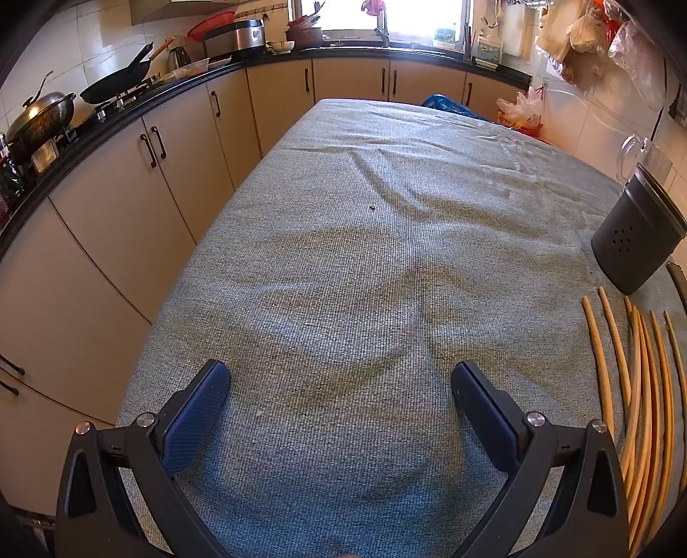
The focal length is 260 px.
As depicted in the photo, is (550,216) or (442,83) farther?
(442,83)

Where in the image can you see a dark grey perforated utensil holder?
[635, 240]

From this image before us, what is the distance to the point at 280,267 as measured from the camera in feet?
0.482

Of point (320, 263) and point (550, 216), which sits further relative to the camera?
point (550, 216)

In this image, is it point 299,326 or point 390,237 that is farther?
point 390,237

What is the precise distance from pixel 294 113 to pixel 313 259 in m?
1.366

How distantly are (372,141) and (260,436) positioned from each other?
0.280 metres

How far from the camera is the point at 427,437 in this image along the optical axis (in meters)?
0.093

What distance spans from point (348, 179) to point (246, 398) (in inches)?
6.90

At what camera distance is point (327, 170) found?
212mm

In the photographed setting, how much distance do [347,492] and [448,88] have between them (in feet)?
4.641

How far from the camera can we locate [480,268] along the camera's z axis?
0.484ft

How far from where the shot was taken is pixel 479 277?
0.472ft

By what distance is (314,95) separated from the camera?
1.065m

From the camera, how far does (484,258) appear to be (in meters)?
0.153

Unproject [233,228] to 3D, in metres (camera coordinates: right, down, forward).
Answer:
(-0.074, -0.039, 0.168)

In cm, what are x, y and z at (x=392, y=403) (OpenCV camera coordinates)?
(2.1, 5.0, 10.3)

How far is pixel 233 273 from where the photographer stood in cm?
14.4
